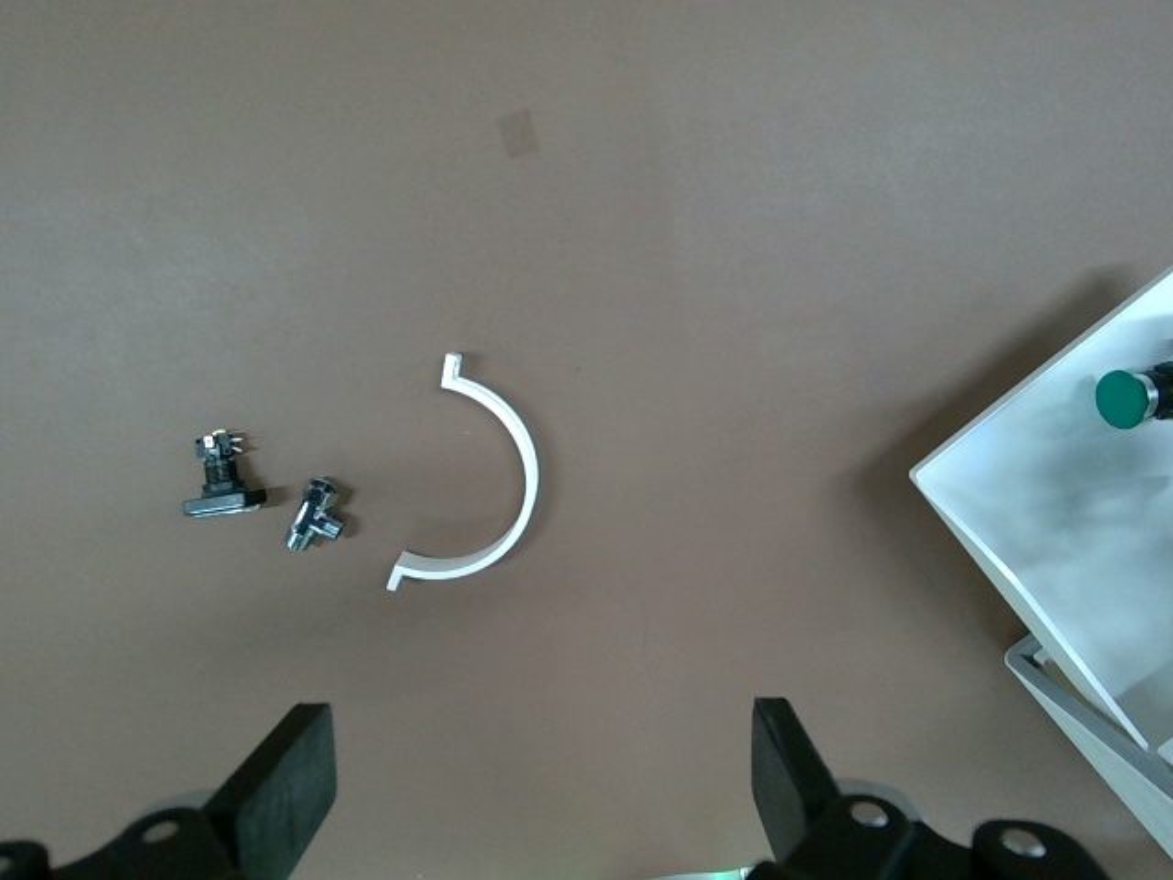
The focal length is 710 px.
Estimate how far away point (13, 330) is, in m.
0.550
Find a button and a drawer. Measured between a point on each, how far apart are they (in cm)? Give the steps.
Button: pixel (1122, 398), depth: about 45.5 cm
Drawer: pixel (1045, 486), depth: about 51.6 cm
Difference in the image plane: about 6.1 cm
Depth difference = 51.6 - 45.5 = 6.1 cm
Total distance = sqrt(difference in the image plane^2 + depth difference^2) = sqrt(6.1^2 + 6.1^2) = 8.6 cm
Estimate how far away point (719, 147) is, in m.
0.514
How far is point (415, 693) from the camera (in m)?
0.604
